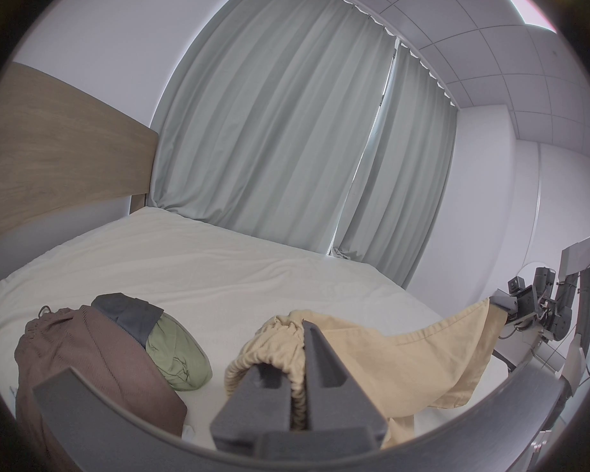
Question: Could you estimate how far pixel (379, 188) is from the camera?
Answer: approximately 1.32 m

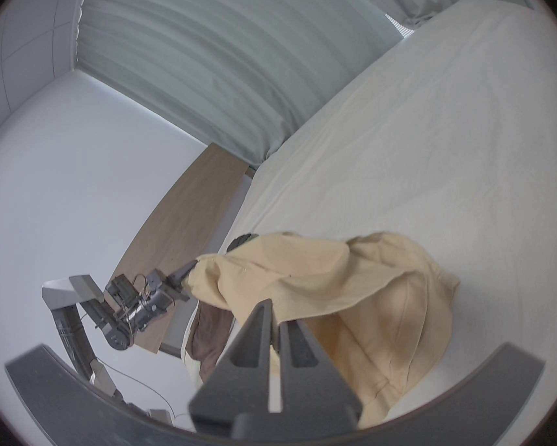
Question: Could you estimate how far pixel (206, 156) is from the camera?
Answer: approximately 1.22 m

